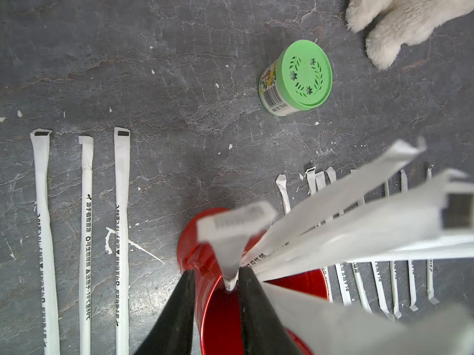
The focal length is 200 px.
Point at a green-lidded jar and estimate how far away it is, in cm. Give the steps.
Location: (296, 82)
Edges: (275, 61), (319, 104)
Size in the image = √((319 - 275)² + (104 - 61)²) = 62 px
Real size ≈ 6.5 cm
Distance = focal length · real size / size in the image = 200 · 6.5 / 62 = 21.0 cm
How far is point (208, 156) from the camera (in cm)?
23.2
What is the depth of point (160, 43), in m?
0.215
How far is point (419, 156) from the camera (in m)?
0.359
